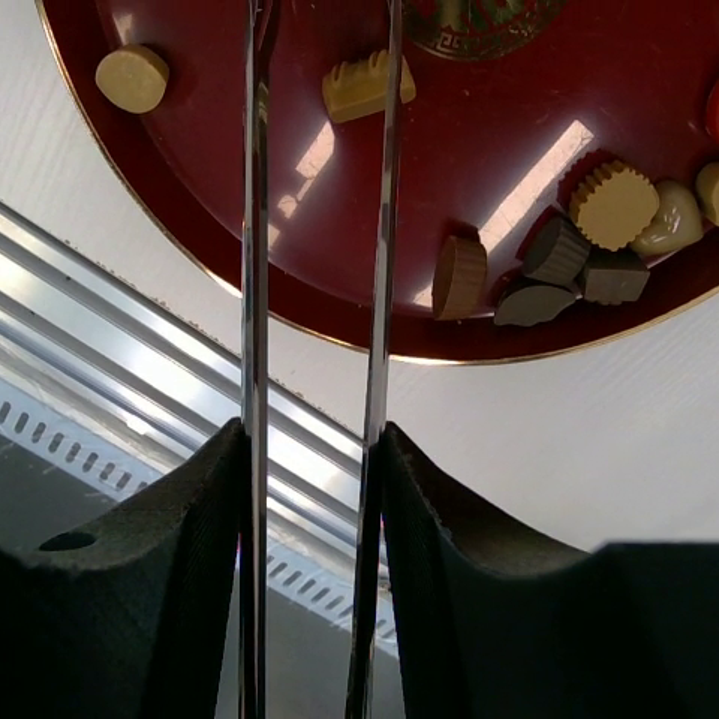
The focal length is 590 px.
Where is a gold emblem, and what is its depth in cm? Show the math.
Location: (451, 29)
Edges: (408, 29), (541, 29)
Span in the image = 541 - 408 = 133 px
True span ~ 4.7 cm
Distance from the camera = focal length * true span / span in the image = 590 * 4.7 / 133 = 20.8 cm
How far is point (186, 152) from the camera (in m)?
0.242
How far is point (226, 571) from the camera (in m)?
0.104
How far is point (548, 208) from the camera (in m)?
0.236
